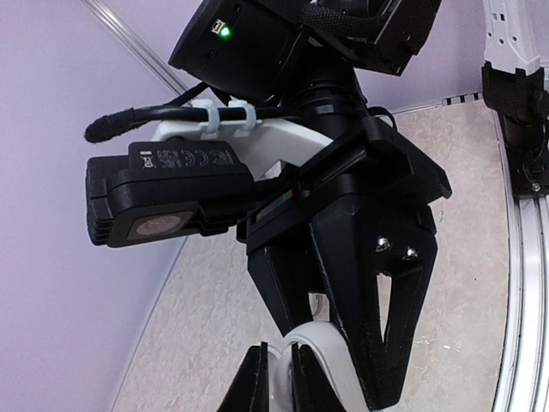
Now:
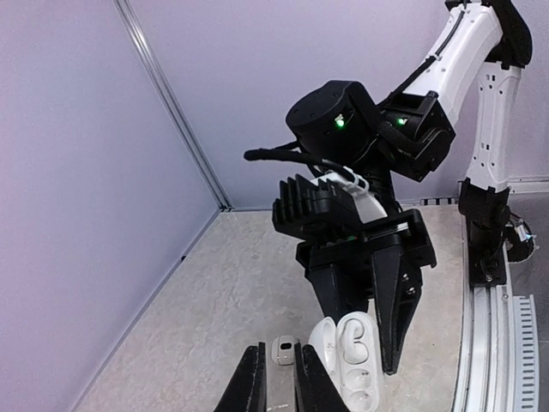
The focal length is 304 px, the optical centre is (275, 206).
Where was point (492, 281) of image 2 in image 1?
[541, 191]
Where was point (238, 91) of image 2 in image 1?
hidden
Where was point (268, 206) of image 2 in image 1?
hidden
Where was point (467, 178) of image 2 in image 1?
[487, 62]
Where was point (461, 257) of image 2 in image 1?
[499, 162]
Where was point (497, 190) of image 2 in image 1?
[528, 73]
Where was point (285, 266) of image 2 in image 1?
hidden
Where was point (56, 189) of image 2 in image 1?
[50, 182]
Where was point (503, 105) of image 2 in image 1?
out of view
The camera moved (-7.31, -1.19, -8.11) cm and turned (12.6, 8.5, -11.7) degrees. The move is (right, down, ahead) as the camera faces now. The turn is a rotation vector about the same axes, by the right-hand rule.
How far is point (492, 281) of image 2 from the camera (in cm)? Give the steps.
In image 1: (541, 191)
Lens distortion: too large to triangulate
Depth ≈ 40.9 cm
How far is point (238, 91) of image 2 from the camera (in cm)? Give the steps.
In image 1: hidden, so can't triangulate
Depth ≈ 74.4 cm
